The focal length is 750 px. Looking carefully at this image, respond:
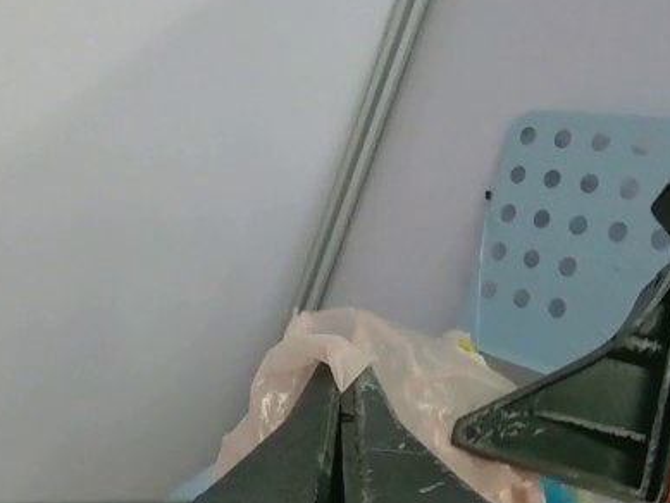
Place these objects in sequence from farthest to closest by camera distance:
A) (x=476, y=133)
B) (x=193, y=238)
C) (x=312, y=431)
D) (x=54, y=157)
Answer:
1. (x=476, y=133)
2. (x=193, y=238)
3. (x=54, y=157)
4. (x=312, y=431)

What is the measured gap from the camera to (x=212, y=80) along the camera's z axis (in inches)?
26.85

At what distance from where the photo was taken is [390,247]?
911mm

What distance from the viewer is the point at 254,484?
0.277ft

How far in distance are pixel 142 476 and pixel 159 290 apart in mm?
253

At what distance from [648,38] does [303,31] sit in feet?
1.10

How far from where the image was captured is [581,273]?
28.79 inches

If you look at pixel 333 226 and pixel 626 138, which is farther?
pixel 333 226

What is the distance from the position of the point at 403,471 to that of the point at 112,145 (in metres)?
0.57

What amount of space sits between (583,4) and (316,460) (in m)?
0.77

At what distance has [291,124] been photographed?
808mm

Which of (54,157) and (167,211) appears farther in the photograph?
(167,211)

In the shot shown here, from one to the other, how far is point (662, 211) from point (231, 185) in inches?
19.39

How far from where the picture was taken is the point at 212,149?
720 millimetres

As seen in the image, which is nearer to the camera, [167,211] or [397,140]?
[167,211]

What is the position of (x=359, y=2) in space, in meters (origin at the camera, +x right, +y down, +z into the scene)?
(0.026, -0.267, 0.812)

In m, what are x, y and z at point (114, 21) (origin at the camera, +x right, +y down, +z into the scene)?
(-0.167, -0.174, 0.572)

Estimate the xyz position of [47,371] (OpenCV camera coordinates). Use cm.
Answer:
(-25.6, 10.7, 65.9)

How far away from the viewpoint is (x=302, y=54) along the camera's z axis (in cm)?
77.2

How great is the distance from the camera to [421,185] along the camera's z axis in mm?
881

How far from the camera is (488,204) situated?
829 mm

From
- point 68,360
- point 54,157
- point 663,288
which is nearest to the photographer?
point 663,288

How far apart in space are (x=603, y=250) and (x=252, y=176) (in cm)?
36.2
